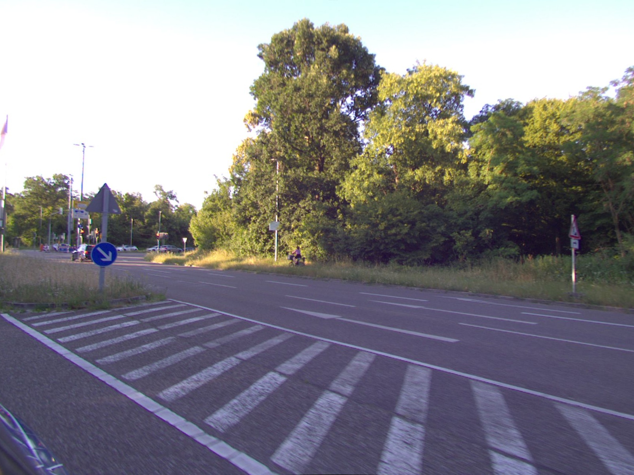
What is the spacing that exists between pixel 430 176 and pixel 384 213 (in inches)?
240

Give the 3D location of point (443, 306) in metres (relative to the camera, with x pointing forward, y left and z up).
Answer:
(11.84, -3.86, -2.02)

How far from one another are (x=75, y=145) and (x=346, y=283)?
49.7 metres

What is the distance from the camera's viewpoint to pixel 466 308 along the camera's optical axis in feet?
37.5

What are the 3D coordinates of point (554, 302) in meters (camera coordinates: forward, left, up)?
(13.10, -8.11, -2.15)

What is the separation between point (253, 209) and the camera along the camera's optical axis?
35.5 metres

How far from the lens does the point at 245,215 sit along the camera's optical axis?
116 feet

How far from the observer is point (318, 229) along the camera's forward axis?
29037mm

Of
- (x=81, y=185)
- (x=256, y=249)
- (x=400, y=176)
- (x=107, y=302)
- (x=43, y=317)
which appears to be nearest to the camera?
(x=43, y=317)

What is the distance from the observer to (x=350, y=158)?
113 feet

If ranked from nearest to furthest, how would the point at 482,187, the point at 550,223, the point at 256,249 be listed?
the point at 482,187
the point at 550,223
the point at 256,249

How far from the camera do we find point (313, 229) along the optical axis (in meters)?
29.0

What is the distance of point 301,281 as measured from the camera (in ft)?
71.3

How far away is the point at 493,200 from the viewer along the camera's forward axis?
24707 mm

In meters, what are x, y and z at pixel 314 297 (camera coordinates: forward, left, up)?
(13.21, 0.08, -1.94)

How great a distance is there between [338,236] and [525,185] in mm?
12627

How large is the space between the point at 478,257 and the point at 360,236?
8392 mm

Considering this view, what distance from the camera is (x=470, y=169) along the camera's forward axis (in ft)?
95.5

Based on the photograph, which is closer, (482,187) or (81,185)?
(482,187)

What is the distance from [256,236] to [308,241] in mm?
6727

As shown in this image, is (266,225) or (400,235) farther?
(266,225)

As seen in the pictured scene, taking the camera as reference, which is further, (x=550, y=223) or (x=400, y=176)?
(x=550, y=223)

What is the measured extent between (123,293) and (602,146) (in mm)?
26717
